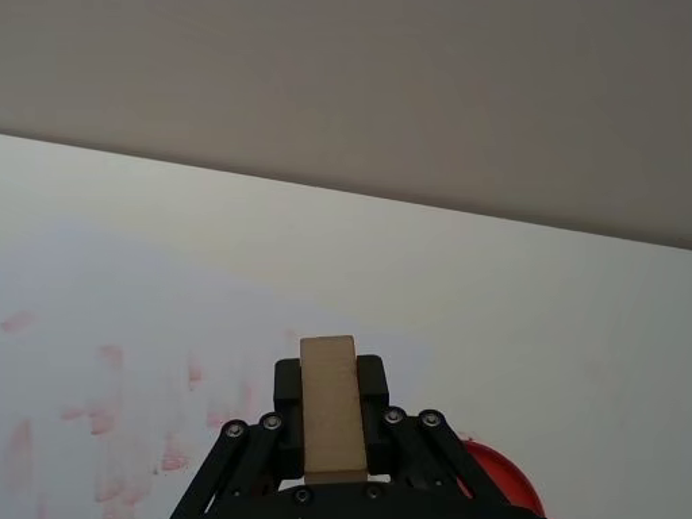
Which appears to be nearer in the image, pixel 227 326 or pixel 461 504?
pixel 461 504

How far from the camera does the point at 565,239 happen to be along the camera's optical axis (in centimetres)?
36.8

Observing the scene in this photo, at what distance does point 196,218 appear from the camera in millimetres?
394

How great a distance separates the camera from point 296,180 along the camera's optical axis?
0.454 m

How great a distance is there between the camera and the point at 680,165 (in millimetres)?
349

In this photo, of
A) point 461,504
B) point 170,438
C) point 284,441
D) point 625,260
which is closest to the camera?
point 461,504

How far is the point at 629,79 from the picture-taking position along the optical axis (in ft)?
1.068

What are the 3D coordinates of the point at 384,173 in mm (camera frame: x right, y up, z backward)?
(30, 68, -423)

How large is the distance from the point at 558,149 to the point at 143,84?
334 mm

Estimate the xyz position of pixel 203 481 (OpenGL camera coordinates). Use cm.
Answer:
(-3.3, -5.2, -12.4)

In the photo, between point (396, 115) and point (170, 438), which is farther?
point (396, 115)

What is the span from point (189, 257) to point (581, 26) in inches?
11.22

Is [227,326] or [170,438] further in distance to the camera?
[227,326]

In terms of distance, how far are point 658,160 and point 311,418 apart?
31.1 centimetres

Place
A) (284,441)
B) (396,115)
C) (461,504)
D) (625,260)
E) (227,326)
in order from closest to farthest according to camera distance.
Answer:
1. (461,504)
2. (284,441)
3. (227,326)
4. (625,260)
5. (396,115)

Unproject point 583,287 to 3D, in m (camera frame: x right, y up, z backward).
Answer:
(0.144, -0.017, -0.333)

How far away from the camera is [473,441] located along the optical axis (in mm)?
255

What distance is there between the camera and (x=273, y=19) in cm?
36.9

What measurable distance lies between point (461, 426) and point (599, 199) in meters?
0.204

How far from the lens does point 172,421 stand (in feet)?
0.888

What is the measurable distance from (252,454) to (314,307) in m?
0.192

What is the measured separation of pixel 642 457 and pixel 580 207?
0.600 feet

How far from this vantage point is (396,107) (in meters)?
0.385
